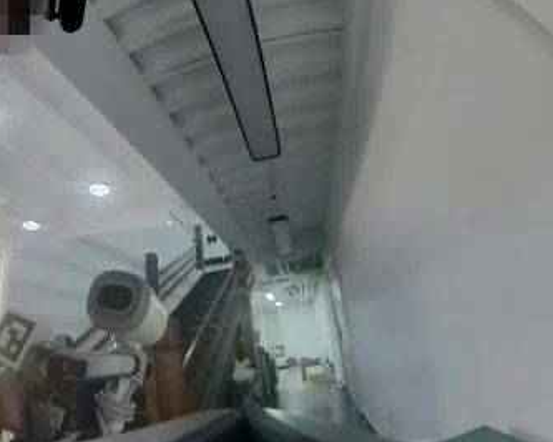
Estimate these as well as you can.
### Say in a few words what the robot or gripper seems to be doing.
no clear task; not handling anything

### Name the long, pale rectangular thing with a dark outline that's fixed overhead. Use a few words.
a ceiling light panel

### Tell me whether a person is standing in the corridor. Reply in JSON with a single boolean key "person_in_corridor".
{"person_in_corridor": false}

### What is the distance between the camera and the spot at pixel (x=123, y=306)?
About 21 centimeters.

